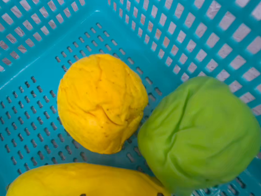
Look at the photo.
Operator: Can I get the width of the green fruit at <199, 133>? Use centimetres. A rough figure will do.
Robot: 6
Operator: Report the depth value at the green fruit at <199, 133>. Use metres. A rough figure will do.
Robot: 0.08
